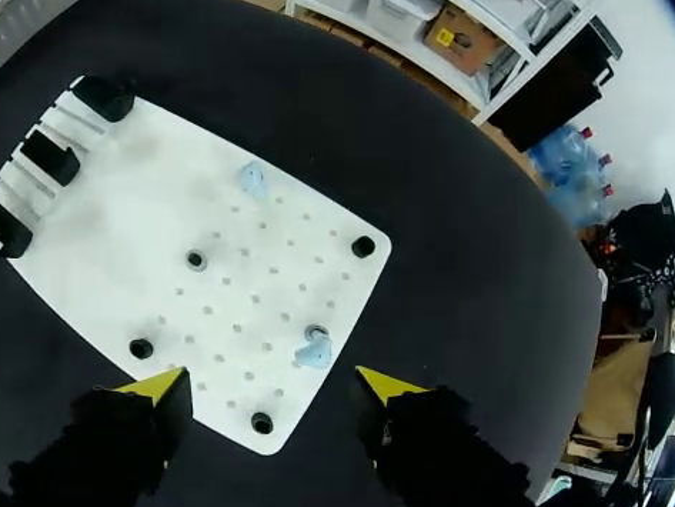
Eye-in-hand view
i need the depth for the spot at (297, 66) 22.9 centimeters
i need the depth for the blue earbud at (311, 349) 13.9 centimeters
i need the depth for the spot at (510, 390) 22.0 centimeters
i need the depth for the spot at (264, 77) 21.6 centimeters
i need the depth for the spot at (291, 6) 120.6 centimeters
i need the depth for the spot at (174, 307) 15.1 centimeters
